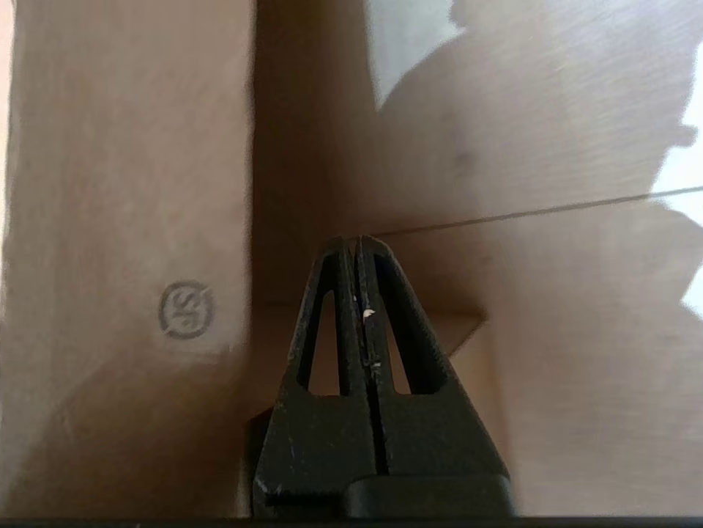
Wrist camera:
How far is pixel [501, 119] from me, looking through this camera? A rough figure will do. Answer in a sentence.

It's 16 cm away.

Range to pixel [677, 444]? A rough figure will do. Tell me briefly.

15 cm, roughly.

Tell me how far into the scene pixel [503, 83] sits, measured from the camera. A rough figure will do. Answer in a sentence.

Its depth is about 16 cm.

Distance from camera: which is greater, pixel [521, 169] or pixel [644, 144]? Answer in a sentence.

It would be pixel [521, 169].

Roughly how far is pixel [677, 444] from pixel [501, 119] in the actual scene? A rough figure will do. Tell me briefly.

Somewhere around 12 cm.

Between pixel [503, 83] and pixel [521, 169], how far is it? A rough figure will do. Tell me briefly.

Around 3 cm, point to point.

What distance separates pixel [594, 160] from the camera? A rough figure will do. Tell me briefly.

15 cm from the camera.

